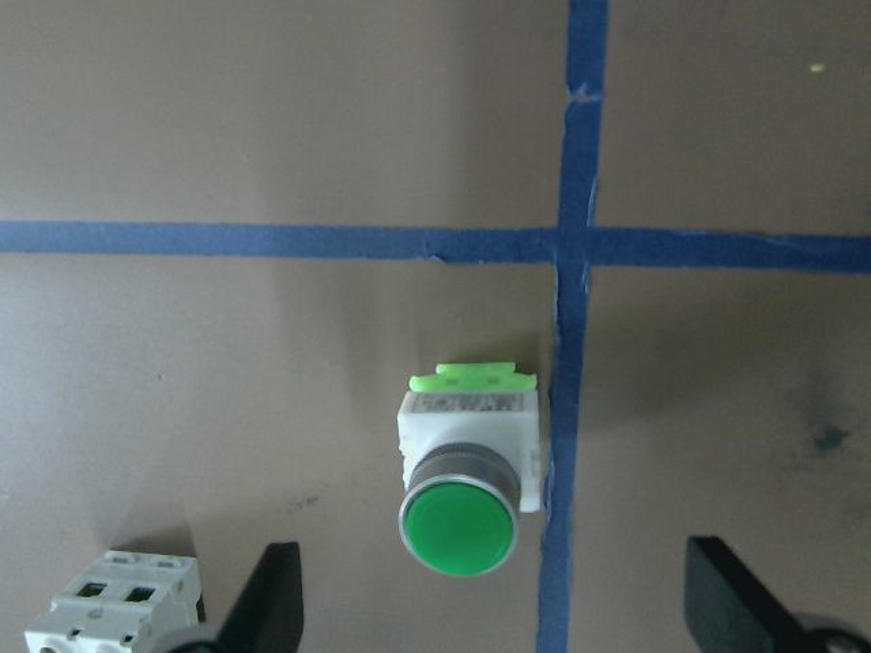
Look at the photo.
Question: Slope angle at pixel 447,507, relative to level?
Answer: 2 degrees

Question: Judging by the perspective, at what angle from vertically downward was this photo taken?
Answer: 20 degrees

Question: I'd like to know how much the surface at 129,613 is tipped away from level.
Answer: 89 degrees

